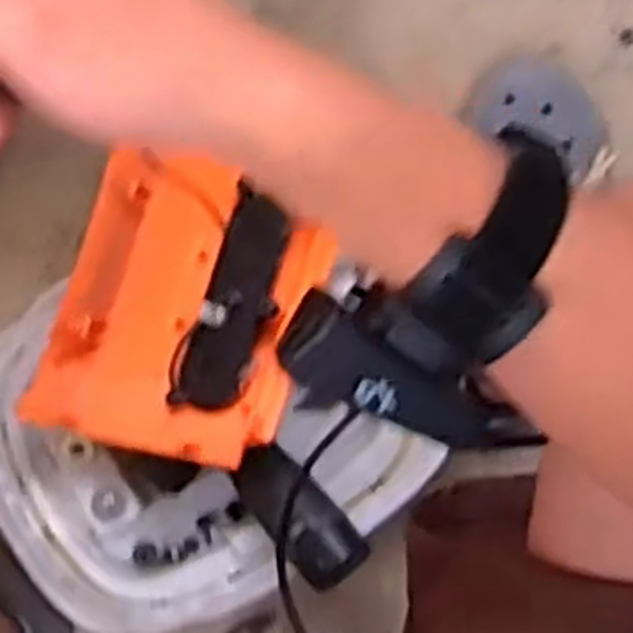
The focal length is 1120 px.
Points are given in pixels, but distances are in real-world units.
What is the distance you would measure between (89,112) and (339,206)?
0.07 m

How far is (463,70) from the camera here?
0.88 metres

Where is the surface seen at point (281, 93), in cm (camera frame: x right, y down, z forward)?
(-1.0, -6.1, 30.5)

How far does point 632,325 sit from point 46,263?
2.058 ft

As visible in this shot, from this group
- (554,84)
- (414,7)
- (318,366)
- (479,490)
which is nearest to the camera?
(318,366)

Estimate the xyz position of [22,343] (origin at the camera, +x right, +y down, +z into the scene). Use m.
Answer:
(-0.226, 0.020, 0.844)

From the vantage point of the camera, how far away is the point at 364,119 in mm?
311

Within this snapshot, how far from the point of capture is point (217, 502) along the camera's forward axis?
0.85m

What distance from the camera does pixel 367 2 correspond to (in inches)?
34.34

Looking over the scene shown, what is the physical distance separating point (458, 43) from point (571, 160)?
0.14 meters

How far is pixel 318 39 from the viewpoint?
2.855 ft

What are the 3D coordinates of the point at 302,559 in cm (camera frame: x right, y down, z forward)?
(-1.0, 16.6, 76.0)

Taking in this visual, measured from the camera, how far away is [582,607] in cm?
43.7

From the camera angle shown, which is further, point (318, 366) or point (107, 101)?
point (318, 366)

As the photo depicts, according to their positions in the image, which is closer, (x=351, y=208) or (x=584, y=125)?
(x=351, y=208)

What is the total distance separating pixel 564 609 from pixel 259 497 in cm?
36.8

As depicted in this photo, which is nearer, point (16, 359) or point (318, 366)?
point (318, 366)

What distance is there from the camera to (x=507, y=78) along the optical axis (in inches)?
31.28

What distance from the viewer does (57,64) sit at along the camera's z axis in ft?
1.00

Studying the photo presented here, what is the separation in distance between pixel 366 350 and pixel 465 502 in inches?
9.51

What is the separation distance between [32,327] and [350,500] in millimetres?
276

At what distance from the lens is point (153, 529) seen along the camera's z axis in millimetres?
845

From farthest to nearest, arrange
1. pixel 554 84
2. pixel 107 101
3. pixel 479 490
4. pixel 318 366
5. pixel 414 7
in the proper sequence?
pixel 414 7, pixel 554 84, pixel 479 490, pixel 318 366, pixel 107 101
